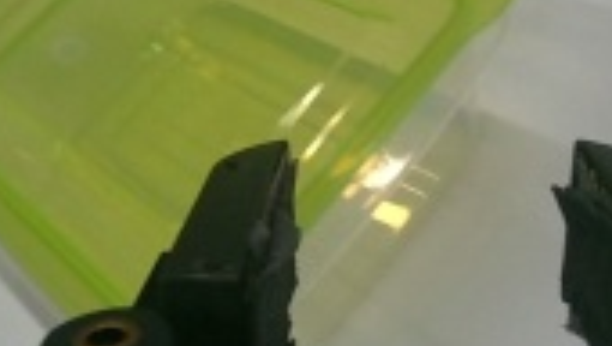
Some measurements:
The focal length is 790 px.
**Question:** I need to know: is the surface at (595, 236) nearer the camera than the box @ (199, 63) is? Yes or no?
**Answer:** Yes.

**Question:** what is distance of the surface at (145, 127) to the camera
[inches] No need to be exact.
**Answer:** 9

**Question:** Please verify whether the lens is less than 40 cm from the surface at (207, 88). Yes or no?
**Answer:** Yes.

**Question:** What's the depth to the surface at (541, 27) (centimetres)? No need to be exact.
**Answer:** 21

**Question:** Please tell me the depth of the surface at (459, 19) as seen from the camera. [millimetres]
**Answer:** 154

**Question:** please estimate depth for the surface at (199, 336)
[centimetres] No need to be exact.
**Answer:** 8

